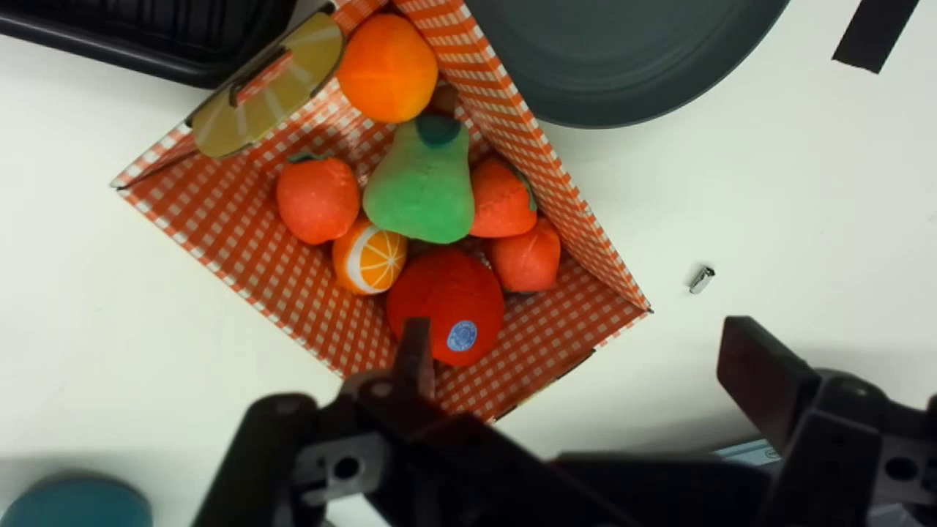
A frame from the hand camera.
Does dragging the dark plate at pixel (x=610, y=61) rightward take it away from the middle of the image? Yes
Would the part of the black tray at pixel (x=184, y=41) be in the half of this photo touching the neighbouring image if the neighbour went on the left? Yes
